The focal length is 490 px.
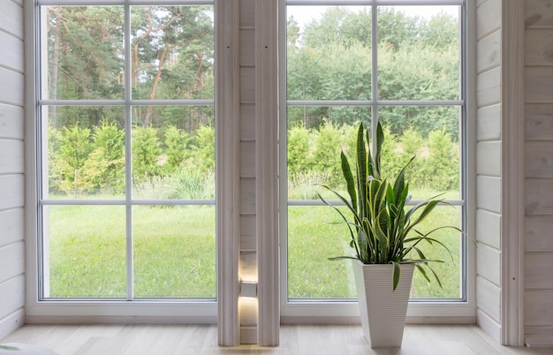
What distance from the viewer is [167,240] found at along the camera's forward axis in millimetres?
2666

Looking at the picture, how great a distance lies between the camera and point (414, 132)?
2646 mm

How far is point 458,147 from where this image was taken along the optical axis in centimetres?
265

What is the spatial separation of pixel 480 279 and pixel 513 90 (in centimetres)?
99

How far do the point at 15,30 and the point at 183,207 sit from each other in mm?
1255

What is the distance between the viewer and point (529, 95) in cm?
230

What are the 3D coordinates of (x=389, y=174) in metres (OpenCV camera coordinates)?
(0.61, -0.02, 2.64)

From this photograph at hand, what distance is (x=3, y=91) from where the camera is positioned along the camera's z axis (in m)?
2.41

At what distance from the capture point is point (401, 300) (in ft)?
7.40

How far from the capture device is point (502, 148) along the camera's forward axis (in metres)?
2.29

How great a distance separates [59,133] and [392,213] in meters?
1.81

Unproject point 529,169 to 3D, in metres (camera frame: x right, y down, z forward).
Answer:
(1.20, -0.04, 2.31)

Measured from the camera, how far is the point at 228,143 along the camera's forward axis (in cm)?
233

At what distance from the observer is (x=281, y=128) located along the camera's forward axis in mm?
2605

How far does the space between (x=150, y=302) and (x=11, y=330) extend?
0.69m

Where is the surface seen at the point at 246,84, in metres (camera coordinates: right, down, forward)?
(-0.15, -0.45, 2.37)

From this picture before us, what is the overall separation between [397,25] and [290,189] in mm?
1056

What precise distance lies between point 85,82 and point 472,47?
2.09 m
